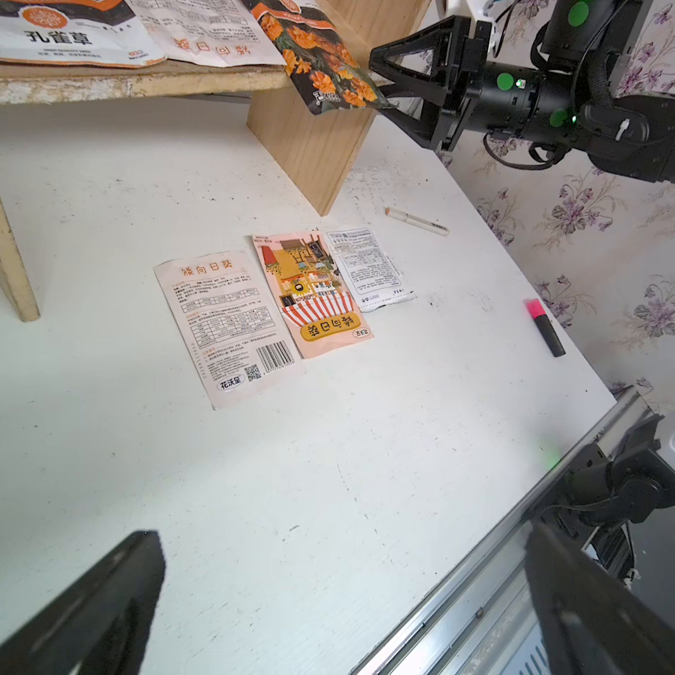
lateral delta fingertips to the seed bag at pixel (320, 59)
About 23 mm to the left, I think.
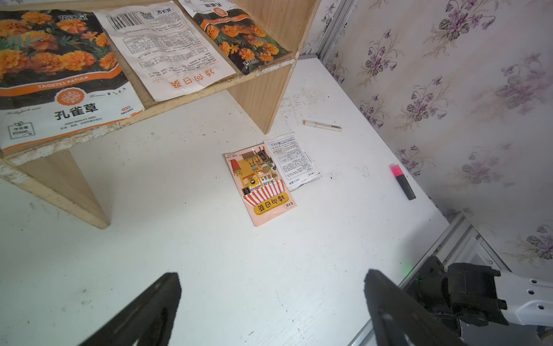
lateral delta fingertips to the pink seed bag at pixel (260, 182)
About 30 mm to the left, I think.
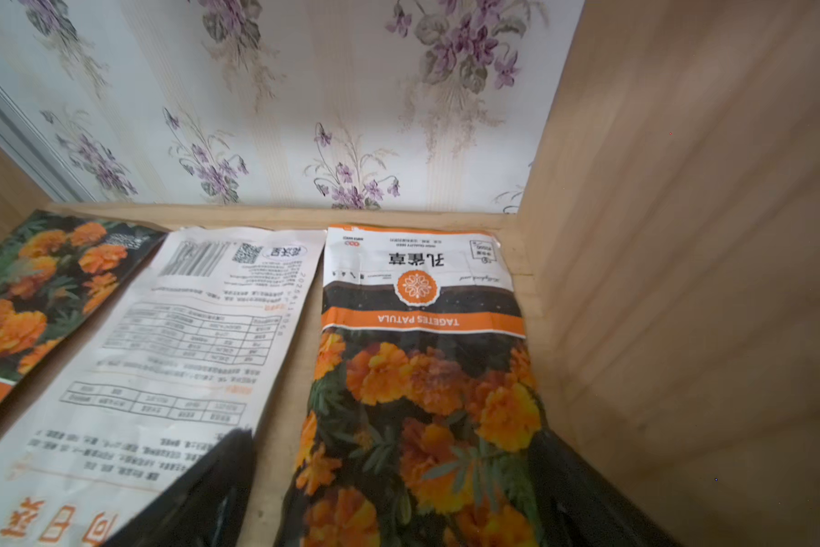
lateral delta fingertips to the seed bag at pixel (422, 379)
About 16 mm to the right, I think.
